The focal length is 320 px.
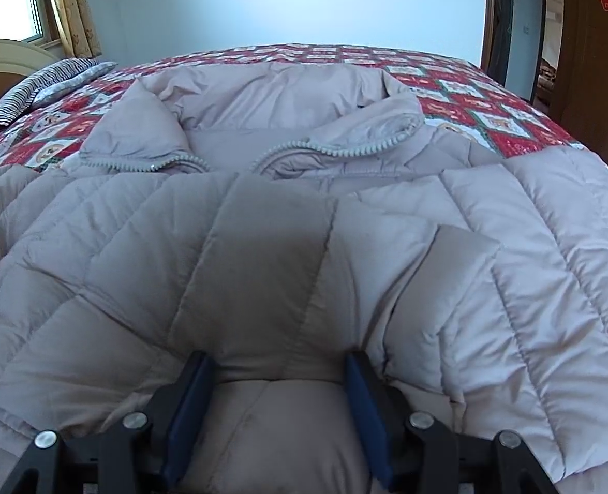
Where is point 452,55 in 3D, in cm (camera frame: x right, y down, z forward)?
(100.1, -129.2, 165.8)

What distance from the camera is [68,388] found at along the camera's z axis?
3.04 inches

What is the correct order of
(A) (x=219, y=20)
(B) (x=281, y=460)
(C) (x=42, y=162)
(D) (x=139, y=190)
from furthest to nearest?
(A) (x=219, y=20), (C) (x=42, y=162), (D) (x=139, y=190), (B) (x=281, y=460)

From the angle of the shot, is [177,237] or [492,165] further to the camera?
[492,165]

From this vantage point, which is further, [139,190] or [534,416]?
[139,190]

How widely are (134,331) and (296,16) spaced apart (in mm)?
2150

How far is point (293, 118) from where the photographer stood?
274 mm

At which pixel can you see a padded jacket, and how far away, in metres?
[285,249], 0.121 metres

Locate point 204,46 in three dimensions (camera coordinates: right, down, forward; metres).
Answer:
(-0.635, -1.393, 1.773)

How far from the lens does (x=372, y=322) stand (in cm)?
10.7

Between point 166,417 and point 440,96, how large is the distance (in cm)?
54.5

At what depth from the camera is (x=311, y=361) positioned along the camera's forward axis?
10.5 cm

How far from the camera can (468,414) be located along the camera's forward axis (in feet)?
0.277

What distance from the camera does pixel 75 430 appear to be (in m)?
0.069

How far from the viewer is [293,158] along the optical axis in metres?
0.200

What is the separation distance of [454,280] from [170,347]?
0.105 meters

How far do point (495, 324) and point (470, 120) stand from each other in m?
0.359

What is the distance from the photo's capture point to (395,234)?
0.120 m
